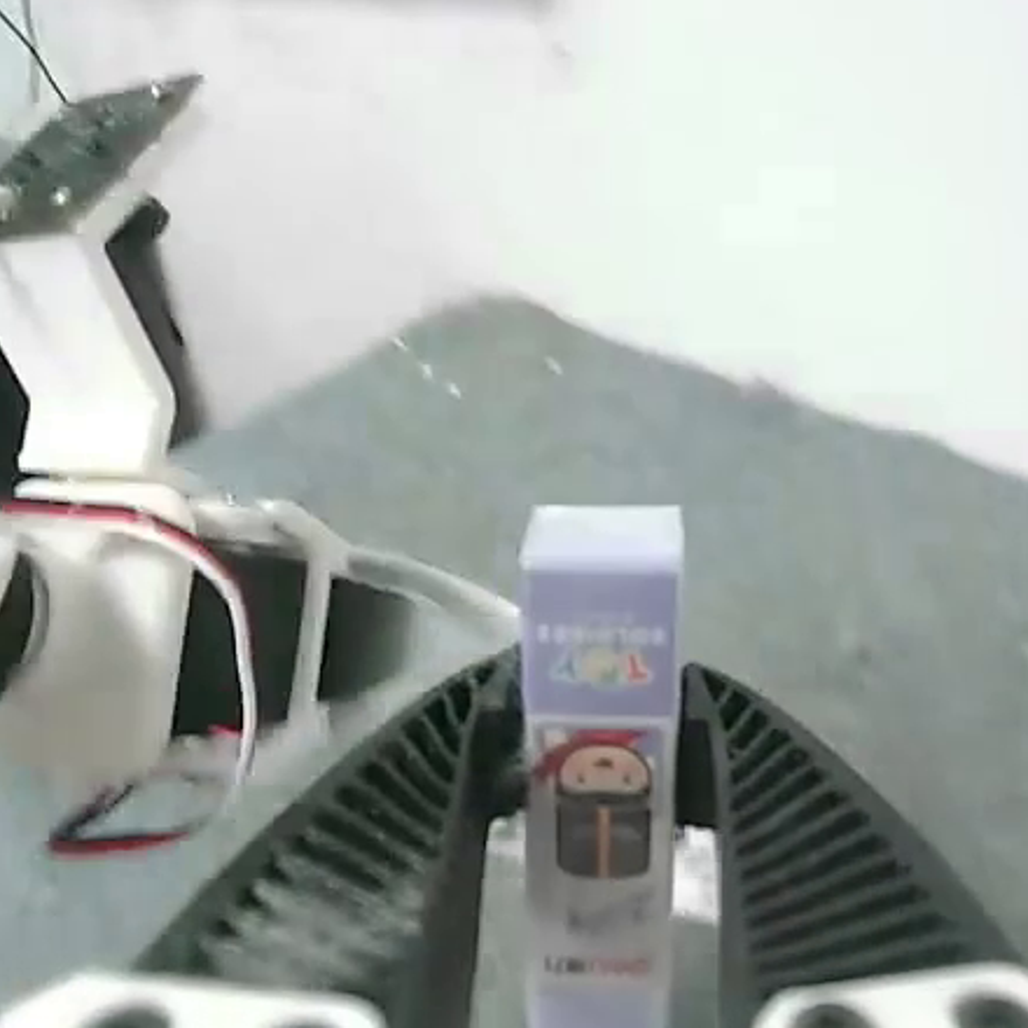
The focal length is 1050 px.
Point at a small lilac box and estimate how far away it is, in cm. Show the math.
Pixel: (601, 608)
Endpoints: (526, 766), (674, 766)
Apparent size = 674 - 526 = 148 px
Actual size ~ 1.7 cm
Depth = focal length * actual size / apparent size = 1050 * 1.7 / 148 = 12.1 cm
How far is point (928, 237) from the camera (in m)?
0.535
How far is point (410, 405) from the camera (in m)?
0.641
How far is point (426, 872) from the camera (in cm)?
9.1
